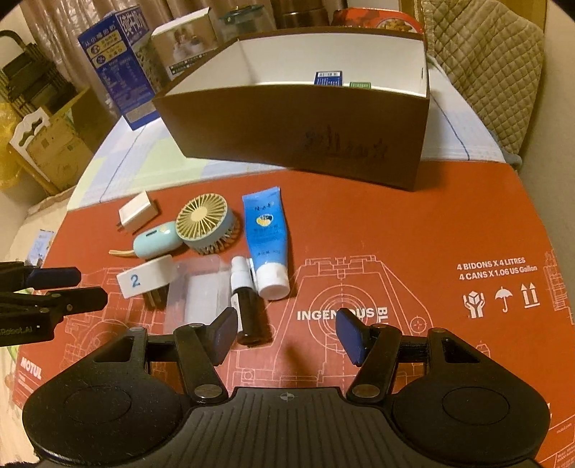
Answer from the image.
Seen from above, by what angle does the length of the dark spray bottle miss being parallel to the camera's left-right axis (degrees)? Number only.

77

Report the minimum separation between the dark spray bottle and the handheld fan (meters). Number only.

0.03

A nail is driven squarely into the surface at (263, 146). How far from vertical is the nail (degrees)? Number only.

88

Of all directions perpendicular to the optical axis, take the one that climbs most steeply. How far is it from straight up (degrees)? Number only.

55

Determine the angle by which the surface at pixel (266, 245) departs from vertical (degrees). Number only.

67

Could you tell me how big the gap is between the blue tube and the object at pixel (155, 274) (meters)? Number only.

0.07

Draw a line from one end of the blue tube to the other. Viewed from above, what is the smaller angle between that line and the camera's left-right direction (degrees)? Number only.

80

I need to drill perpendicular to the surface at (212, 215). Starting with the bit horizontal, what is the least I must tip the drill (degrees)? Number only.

88

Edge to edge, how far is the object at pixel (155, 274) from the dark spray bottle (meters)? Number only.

0.06

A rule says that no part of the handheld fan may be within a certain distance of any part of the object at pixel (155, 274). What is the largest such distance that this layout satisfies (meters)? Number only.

0.02

